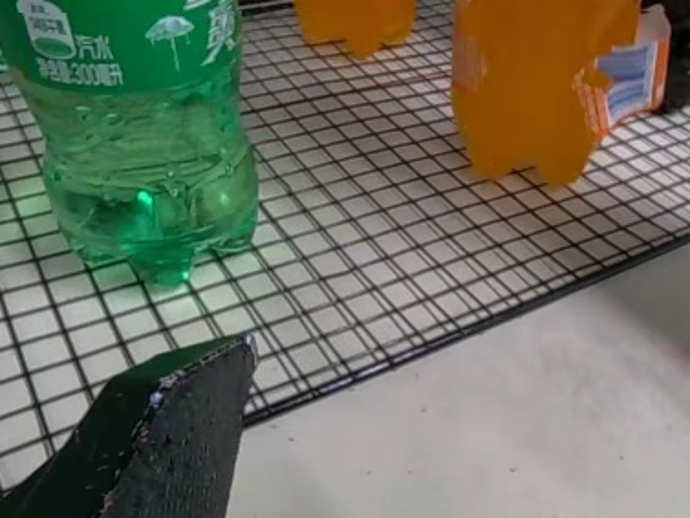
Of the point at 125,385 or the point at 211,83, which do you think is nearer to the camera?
the point at 125,385

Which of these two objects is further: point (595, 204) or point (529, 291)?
point (595, 204)

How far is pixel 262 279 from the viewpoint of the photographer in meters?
0.24

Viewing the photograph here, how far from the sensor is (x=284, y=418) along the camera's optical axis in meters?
0.19

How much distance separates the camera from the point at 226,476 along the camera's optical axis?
0.304 feet

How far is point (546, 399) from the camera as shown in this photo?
0.20 m

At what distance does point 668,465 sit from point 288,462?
0.10 metres

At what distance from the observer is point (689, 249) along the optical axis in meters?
0.25

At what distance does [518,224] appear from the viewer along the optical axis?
264mm

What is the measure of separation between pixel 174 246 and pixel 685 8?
0.23 m

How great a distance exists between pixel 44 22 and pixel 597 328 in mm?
173

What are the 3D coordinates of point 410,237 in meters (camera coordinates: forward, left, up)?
(0.258, -0.024, 0.008)

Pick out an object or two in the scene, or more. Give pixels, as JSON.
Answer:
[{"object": "wire floor", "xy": [399, 255]}]

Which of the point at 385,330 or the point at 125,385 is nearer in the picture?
the point at 125,385

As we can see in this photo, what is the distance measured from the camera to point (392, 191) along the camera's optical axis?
27.9 centimetres

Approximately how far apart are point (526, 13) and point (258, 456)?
0.509ft

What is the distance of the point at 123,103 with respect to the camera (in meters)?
0.20

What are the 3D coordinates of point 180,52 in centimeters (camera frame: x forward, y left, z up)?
(19.3, 4.1, 5.2)
